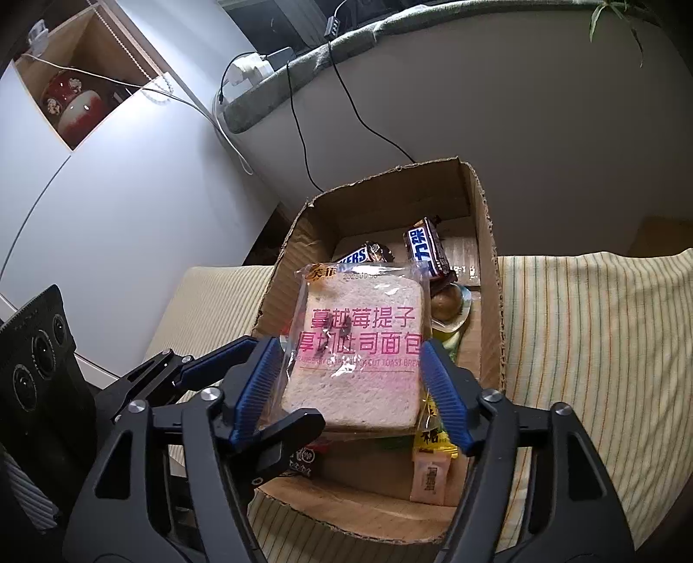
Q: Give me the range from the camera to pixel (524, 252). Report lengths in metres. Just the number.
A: 0.555
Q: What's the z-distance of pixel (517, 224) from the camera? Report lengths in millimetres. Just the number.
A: 498
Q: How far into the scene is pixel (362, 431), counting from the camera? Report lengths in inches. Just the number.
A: 5.0
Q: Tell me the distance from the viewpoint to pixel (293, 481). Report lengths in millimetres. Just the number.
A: 142
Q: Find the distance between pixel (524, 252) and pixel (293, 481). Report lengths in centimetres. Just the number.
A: 66.0
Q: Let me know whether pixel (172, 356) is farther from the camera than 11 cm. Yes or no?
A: yes
